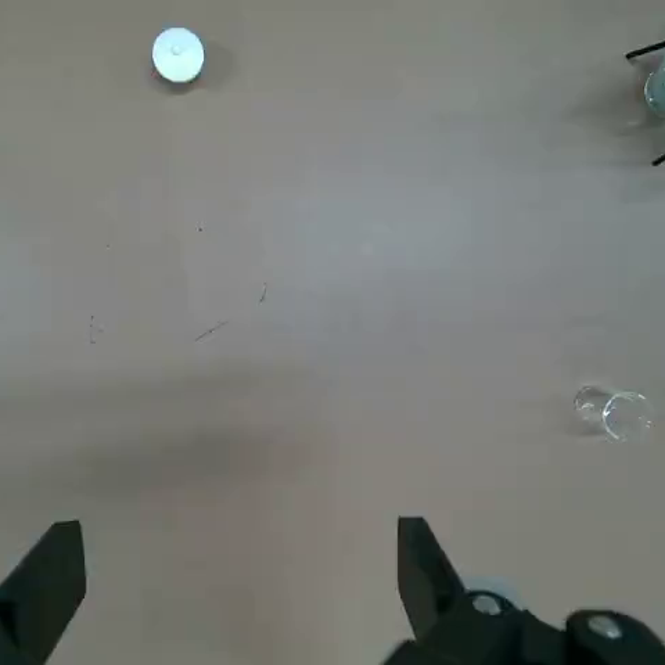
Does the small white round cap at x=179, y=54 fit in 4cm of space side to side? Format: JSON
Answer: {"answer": false}
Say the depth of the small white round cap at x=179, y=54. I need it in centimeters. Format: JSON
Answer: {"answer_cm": 54.1}
